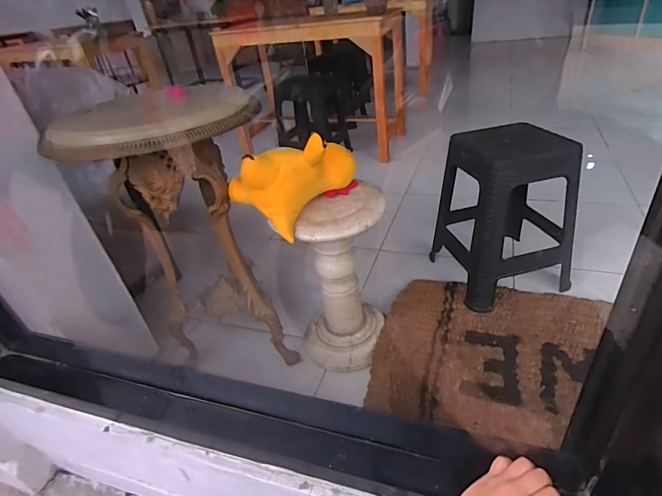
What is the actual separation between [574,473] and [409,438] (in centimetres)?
20.5

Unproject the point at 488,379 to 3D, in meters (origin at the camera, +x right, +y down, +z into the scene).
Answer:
(0.407, 0.336, 0.970)

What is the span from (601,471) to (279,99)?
2.264 m

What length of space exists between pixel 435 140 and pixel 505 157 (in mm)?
1285

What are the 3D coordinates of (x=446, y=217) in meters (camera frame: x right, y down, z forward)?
(0.402, -0.108, 1.321)

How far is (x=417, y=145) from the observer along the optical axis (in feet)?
7.339

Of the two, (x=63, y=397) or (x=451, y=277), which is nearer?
(x=63, y=397)

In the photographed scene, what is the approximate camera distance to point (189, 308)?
1071 mm

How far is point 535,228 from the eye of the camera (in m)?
1.405

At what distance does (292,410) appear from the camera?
1.893ft

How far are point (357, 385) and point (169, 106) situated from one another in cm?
91.4

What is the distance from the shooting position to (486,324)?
1.113 meters

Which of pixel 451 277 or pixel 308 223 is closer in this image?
pixel 308 223

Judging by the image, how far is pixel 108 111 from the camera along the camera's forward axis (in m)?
0.958

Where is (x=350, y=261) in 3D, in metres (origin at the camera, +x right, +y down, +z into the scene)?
(0.052, 0.034, 1.003)

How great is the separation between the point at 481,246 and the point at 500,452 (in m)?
0.713

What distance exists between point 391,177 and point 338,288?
136.3cm

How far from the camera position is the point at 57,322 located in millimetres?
1164

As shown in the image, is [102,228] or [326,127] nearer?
[102,228]

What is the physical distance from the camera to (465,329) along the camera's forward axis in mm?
1113

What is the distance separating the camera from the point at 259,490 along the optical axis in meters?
0.617

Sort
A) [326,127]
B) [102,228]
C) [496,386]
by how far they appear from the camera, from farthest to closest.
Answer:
[326,127] → [102,228] → [496,386]

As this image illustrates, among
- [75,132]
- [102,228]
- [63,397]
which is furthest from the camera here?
[102,228]
